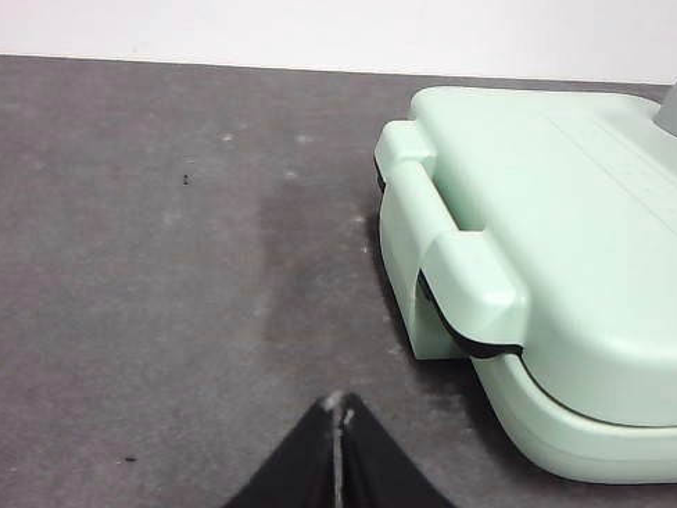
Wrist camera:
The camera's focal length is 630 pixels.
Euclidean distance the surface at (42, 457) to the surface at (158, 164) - 26.1 cm.
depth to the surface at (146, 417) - 26.0 cm.
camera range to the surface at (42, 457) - 23.9 cm.
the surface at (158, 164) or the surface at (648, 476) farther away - The surface at (158, 164).
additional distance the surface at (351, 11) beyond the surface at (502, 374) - 42.9 cm.
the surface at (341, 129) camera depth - 55.0 cm.
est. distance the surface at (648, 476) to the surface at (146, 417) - 19.3 cm.
